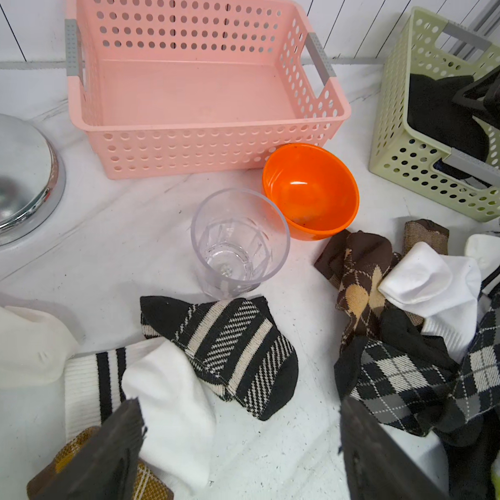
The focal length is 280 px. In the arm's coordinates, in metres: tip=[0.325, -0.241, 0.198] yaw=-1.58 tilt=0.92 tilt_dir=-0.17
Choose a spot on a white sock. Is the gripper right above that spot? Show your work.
White sock: pixel (176, 390)
Spot straight below the gripper: (191, 397)
Offset right in the image ≈ -0.013 m
Offset up in the image ≈ 0.006 m
Image right, in the arm's axes = (cos(yaw), sin(yaw)) = (cos(-1.58), sin(-1.58)) = (-0.009, -1.000)
Image up, in the arm's axes = (-sin(yaw), cos(yaw)) = (1.000, -0.009)
Move = offset right × image right + offset up × image up = -0.013 × (-0.009, -1.000) + 0.006 × (1.000, -0.009) = (0.006, 0.013) m
New position = tip + move = (0.325, -0.241) + (0.006, 0.013) = (0.331, -0.228) m
Length of the move = √(0.006² + 0.013²) = 0.014 m
Lined up (within 0.02 m)? 0.014 < 0.02, so yes
